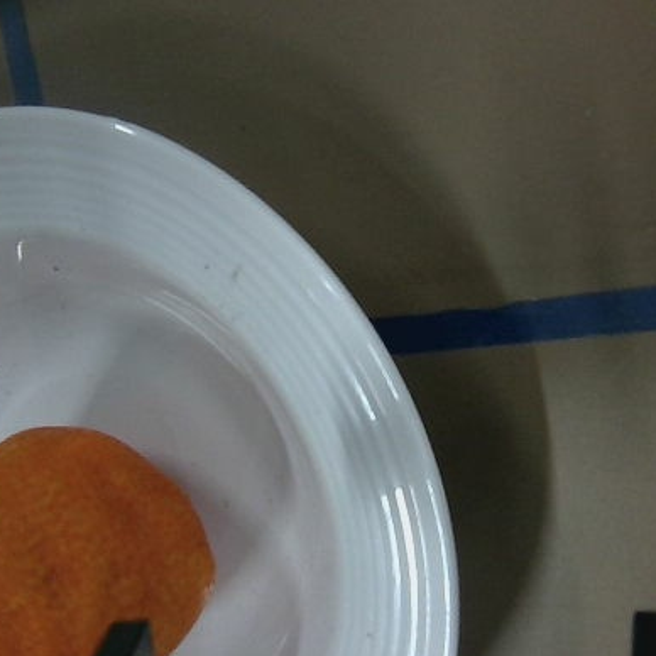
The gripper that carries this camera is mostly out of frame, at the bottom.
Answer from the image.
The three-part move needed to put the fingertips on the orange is seven centimetres left, one centimetre up and two centimetres forward.
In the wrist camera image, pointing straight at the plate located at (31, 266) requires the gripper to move up.
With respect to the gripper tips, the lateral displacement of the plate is nine centimetres left.
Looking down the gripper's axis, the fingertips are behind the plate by six centimetres.
